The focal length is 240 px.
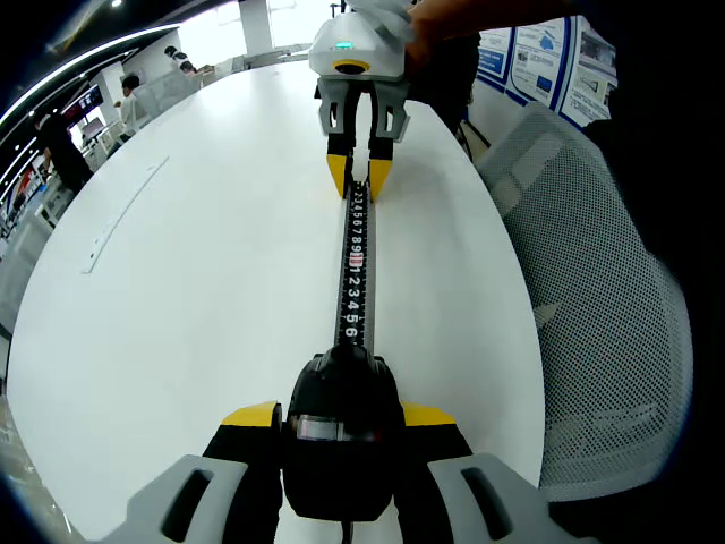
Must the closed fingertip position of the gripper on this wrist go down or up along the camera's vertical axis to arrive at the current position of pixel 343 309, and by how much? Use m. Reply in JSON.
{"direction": "up", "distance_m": 0.041}

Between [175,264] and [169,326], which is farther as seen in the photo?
[175,264]

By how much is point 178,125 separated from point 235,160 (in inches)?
23.14

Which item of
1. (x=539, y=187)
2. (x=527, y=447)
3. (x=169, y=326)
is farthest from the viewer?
(x=539, y=187)

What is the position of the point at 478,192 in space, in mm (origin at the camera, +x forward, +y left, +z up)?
(255, -161, 120)

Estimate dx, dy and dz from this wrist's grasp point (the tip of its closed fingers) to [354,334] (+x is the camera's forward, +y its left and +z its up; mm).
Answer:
(55, 1, 24)

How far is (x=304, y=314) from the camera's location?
7.25 inches

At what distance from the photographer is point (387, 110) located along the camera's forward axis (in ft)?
0.588

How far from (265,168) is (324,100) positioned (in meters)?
0.142

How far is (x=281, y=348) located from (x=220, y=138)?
0.461 metres

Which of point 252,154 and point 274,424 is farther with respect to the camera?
point 252,154

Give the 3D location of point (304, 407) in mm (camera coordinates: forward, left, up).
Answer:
(82, 18, -45)

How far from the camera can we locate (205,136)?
0.397 meters

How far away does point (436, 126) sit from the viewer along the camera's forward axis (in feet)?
1.161

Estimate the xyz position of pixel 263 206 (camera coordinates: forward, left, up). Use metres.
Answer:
(0.248, 0.099, 0.091)

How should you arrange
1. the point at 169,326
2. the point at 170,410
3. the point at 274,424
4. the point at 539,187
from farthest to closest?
the point at 539,187
the point at 169,326
the point at 170,410
the point at 274,424

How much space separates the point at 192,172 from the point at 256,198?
0.639ft

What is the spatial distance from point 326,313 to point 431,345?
3.28 inches

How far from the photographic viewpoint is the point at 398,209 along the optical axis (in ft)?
0.779

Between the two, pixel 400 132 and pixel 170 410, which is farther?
pixel 400 132

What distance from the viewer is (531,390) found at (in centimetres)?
14.4

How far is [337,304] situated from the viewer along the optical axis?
0.187 m

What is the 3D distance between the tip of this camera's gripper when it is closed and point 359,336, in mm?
59

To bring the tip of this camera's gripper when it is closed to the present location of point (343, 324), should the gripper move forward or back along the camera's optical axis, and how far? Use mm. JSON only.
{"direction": "forward", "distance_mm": 61}

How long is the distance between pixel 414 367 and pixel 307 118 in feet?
1.516

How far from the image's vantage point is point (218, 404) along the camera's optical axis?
14.9cm

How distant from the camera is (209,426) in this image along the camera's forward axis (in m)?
0.139
